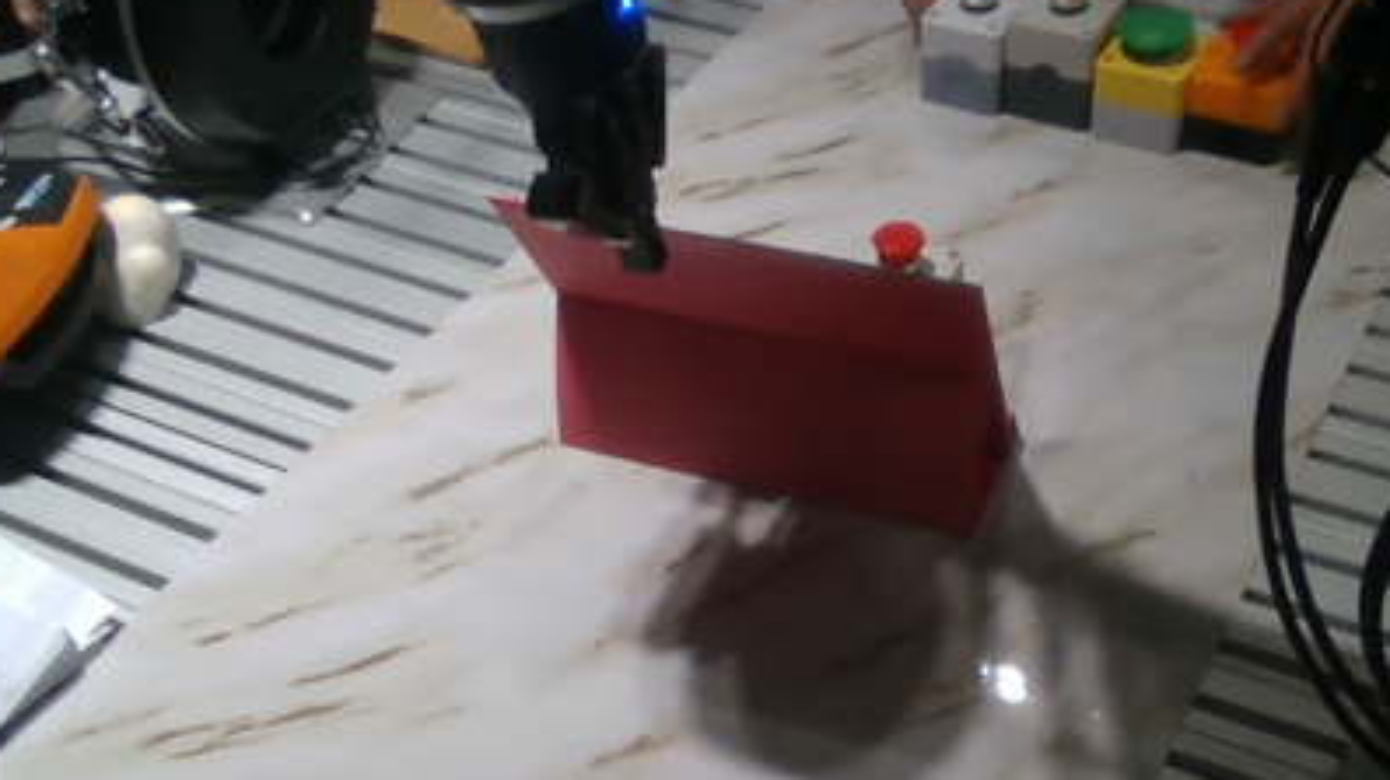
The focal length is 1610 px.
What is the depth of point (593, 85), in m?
0.727
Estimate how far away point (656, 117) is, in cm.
81.6
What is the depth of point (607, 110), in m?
0.759
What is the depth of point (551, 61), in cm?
71.3
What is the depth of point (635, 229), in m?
0.821
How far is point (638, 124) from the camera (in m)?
0.789
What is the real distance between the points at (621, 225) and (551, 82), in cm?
8.9
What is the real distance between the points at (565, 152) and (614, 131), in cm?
2.9
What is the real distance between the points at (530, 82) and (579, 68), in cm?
2.4
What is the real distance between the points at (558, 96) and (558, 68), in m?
0.014
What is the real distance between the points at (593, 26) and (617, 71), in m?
0.026
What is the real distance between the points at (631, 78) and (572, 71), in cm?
5.7
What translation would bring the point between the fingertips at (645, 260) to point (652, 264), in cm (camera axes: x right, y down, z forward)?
0.5, 0.5, -1.5
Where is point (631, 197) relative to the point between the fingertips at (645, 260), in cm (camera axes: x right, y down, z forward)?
-0.1, -2.1, -5.1
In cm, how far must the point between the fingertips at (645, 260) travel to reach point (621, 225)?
5.9
